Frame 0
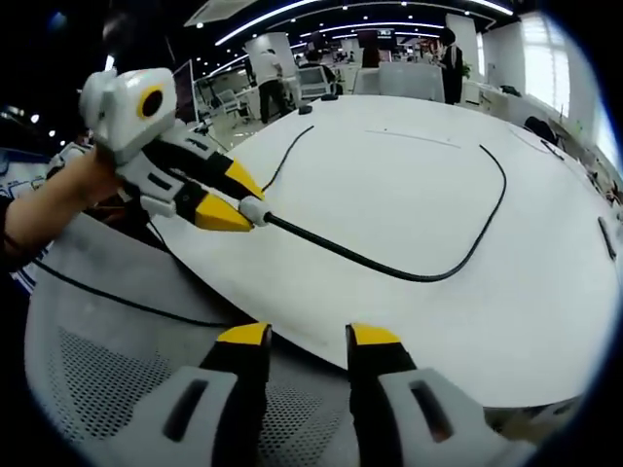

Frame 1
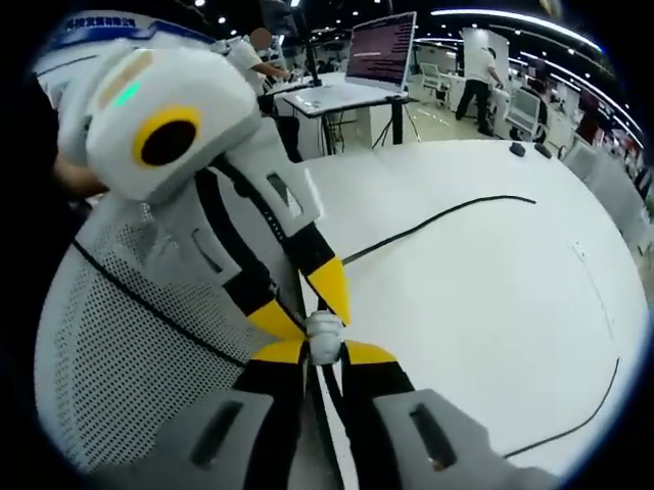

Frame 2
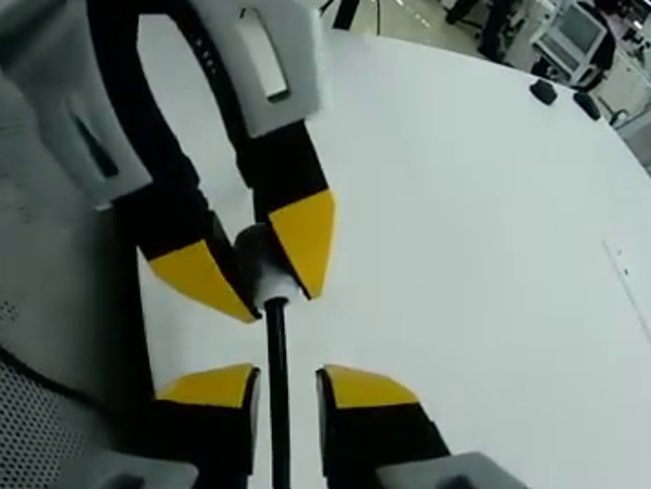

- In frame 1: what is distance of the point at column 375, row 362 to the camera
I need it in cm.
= 8.1
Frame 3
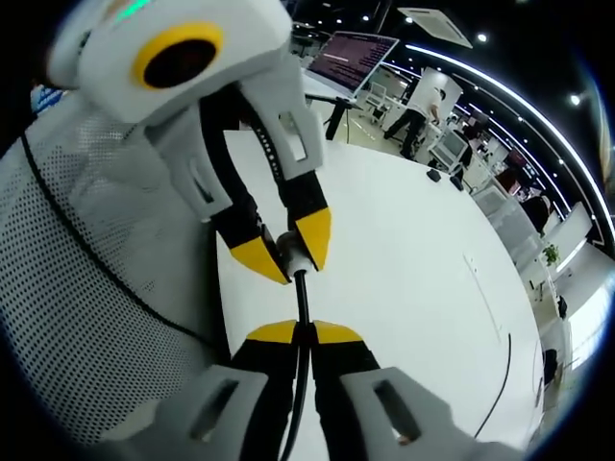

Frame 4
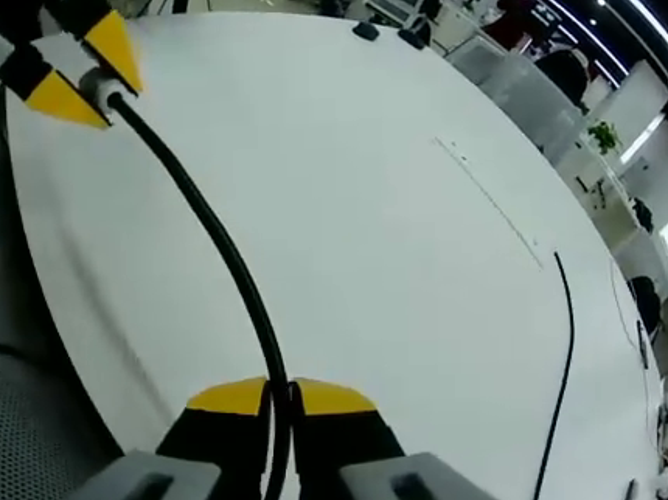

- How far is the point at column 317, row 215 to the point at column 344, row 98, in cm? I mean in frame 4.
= 24.6
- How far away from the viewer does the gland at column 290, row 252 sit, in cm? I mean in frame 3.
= 13.0
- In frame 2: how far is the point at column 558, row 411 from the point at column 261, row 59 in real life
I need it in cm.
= 35.5
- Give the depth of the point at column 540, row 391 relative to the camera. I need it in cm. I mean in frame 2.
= 28.2
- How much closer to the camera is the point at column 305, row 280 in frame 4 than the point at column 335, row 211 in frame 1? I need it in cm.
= 10.3
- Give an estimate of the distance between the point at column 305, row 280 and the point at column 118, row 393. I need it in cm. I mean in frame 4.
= 16.7
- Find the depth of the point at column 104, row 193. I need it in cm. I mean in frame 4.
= 22.1
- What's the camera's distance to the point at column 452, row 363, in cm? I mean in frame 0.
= 14.9
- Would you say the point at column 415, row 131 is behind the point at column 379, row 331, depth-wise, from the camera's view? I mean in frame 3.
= yes
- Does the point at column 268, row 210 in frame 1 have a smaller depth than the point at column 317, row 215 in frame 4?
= yes
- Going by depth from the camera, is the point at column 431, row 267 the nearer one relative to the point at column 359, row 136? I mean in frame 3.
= yes
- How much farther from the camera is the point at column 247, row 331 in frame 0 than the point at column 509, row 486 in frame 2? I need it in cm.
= 4.1
